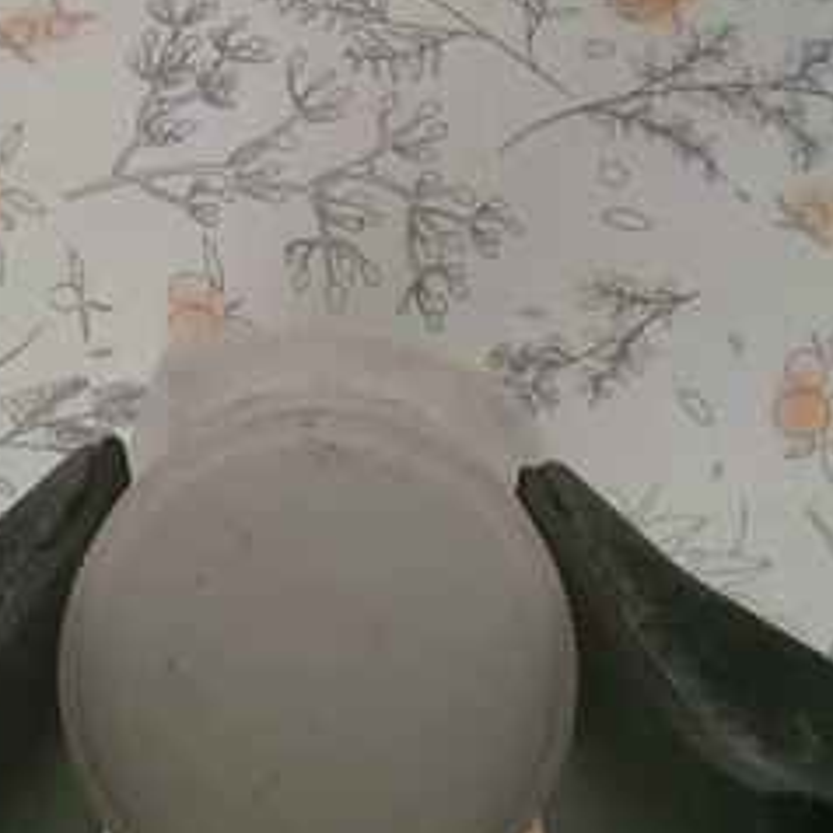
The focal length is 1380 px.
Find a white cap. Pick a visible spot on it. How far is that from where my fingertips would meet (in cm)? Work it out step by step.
Where the fingertips would meet: at (326, 487), depth ≈ 14.9 cm
White cap: at (316, 673), depth ≈ 11.3 cm
Forward = object depth − fingertip depth = 11.3 − 14.9 = -3.6 cm
Right of the fingertips ≈ 0.0 cm
Down from the fingertips ≈ 1.1 cm
Total distance = √(forward² + right² + down²) = √((-3.6)² + 0.0² + 1.1²) = 3.8 cm
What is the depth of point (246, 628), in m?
0.11
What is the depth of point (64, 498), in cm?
12.7
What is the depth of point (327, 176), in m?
0.32
